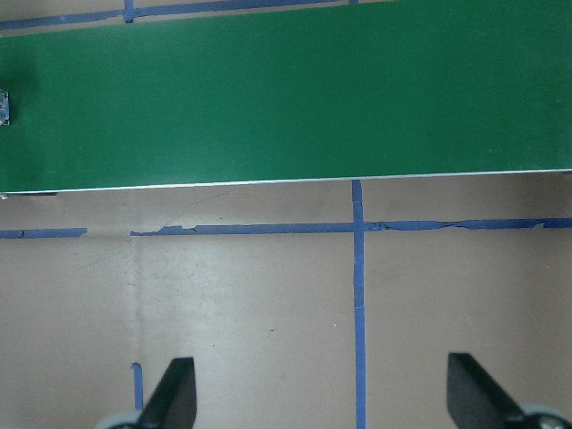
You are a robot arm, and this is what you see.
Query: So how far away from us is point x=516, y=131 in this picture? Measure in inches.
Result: 13.6 in
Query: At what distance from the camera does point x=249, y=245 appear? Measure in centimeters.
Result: 44.8 cm
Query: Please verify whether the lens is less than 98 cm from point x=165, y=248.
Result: yes
